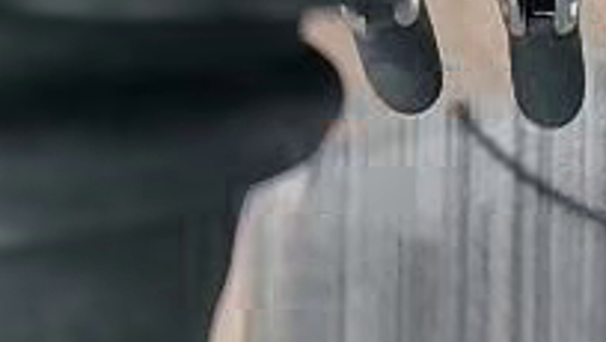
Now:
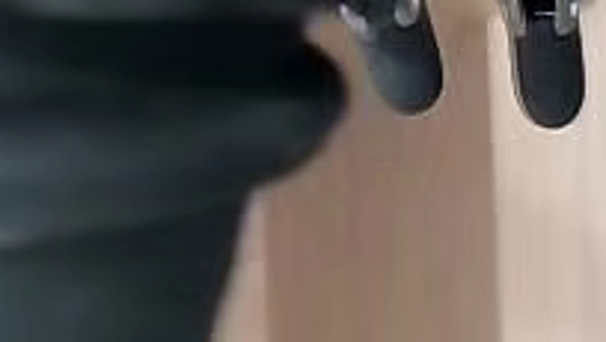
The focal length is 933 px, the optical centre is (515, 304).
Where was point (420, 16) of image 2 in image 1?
on the gripper
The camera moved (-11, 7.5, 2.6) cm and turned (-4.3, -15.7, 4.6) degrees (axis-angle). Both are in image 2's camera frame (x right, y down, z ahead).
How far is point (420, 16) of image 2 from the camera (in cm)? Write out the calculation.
Match in image 1: it moves with the camera, so can't triangulate
Depth: about 15.0 cm
